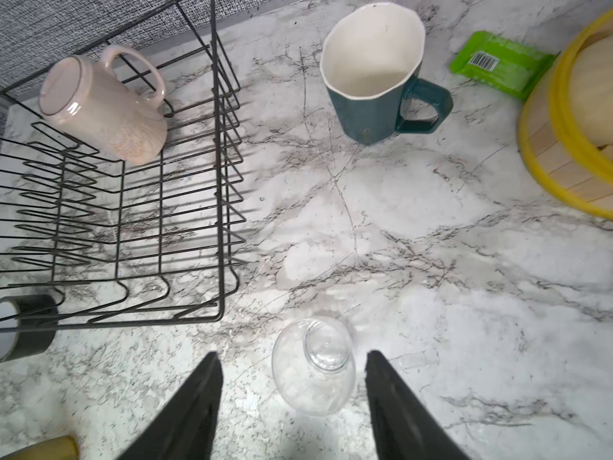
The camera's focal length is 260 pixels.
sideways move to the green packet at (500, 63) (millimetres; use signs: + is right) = +217
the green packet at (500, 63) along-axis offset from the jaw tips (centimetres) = 25
